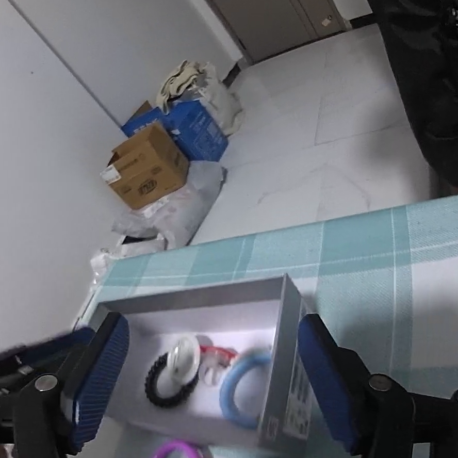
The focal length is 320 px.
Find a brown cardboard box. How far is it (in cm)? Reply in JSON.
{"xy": [147, 166], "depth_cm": 110.8}
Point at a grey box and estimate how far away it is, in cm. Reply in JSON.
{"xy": [256, 313], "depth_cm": 21.2}
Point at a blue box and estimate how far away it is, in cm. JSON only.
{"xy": [190, 127], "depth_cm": 128.3}
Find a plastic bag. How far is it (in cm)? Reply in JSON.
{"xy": [173, 217], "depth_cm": 108.9}
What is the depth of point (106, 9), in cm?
128.7
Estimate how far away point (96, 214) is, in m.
1.190
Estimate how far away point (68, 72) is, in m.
1.118
